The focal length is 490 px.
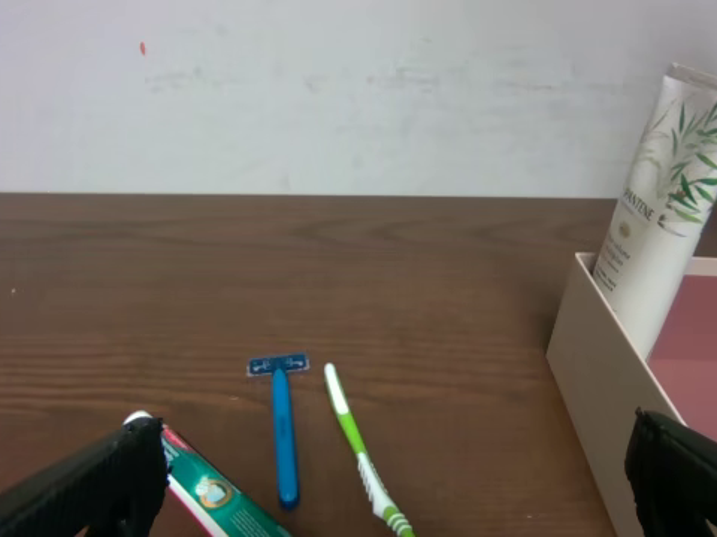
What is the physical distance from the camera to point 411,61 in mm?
534

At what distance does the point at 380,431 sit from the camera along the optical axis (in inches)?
12.01

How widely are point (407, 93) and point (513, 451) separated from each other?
409 millimetres

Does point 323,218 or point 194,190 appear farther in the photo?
point 194,190

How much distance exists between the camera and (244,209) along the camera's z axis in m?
0.577

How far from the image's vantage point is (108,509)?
8.0cm

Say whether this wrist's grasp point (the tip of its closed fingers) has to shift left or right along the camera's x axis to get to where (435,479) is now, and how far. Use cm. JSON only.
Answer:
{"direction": "right", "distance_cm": 4.0}

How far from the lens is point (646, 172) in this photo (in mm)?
247

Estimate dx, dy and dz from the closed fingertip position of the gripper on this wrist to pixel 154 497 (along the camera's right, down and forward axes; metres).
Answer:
(-0.043, 0.010, -0.001)

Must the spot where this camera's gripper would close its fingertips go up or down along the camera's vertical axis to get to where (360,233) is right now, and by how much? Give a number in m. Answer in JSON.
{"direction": "up", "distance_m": 0.072}

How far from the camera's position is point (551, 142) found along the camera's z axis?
0.588m

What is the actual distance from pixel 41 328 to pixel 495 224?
451 millimetres

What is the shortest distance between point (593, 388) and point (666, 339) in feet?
0.296

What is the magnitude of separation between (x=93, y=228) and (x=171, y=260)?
11.8 cm

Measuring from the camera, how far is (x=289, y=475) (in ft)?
0.871

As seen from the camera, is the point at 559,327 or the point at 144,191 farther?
the point at 144,191

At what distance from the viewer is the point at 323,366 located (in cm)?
35.5

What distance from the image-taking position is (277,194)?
2.023 ft

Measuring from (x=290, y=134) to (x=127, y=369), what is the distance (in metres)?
0.331

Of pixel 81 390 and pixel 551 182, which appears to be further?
pixel 551 182

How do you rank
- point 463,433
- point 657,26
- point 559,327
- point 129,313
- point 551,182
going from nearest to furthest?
point 463,433
point 559,327
point 129,313
point 657,26
point 551,182

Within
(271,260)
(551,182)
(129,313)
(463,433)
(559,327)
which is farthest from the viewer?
(551,182)

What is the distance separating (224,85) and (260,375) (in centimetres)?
35.0

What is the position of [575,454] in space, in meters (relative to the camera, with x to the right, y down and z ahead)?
(0.134, 0.115, 0.290)

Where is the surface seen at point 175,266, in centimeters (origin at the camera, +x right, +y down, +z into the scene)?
(-17.2, -0.2, 46.8)

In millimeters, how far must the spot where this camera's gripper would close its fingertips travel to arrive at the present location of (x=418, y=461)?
209

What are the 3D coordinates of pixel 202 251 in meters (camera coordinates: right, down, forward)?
(-0.155, -0.017, 0.494)
